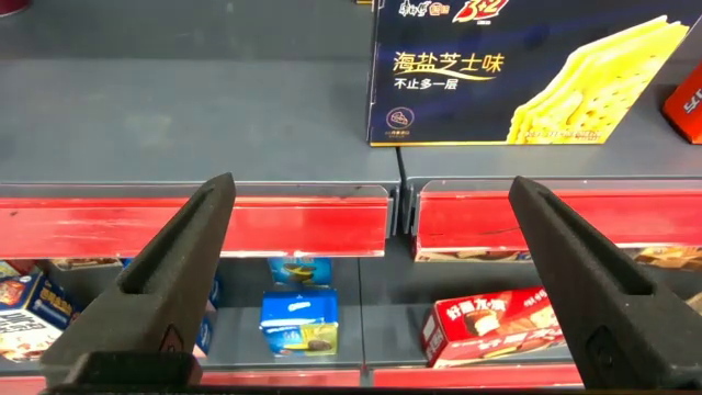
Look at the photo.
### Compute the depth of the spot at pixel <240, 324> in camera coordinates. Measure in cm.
The camera is 58.0 cm from the spot at pixel <240, 324>.

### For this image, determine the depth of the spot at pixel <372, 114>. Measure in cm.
The spot at pixel <372, 114> sits about 22.1 cm away.

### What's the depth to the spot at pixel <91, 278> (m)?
0.577 m, roughly.

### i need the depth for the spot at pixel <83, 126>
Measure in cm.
That's 25.4 cm.

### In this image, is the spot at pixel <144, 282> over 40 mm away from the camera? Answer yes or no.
yes

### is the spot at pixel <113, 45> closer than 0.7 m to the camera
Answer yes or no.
yes

